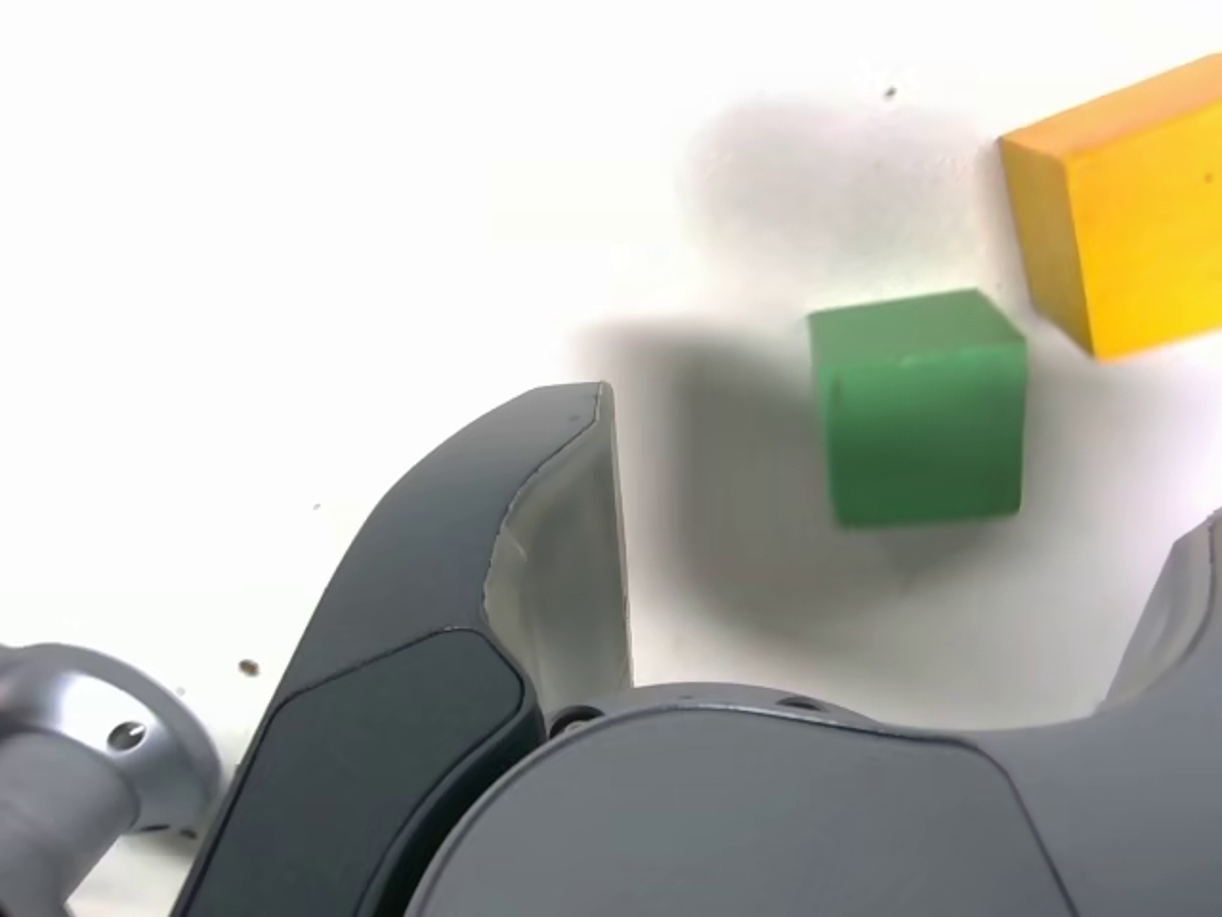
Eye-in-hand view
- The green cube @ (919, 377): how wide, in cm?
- Best guess: 3.9 cm.
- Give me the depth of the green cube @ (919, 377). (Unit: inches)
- I'd say 5.8 in.
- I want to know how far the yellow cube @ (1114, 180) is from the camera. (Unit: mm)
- 128 mm, roughly.
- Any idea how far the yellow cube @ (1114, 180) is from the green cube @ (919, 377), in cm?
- Best guess: 4.6 cm.
